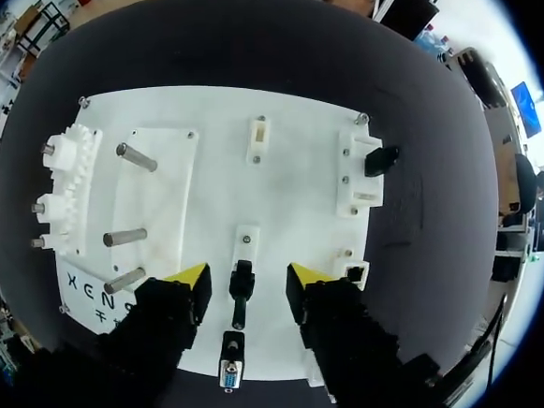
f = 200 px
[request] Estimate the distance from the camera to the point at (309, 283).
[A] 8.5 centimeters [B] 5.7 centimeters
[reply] [A] 8.5 centimeters
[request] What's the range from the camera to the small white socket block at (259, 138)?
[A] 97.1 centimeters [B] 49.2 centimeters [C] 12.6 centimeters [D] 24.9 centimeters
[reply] [C] 12.6 centimeters
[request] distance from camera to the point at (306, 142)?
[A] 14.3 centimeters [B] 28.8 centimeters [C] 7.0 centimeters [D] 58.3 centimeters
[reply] [A] 14.3 centimeters
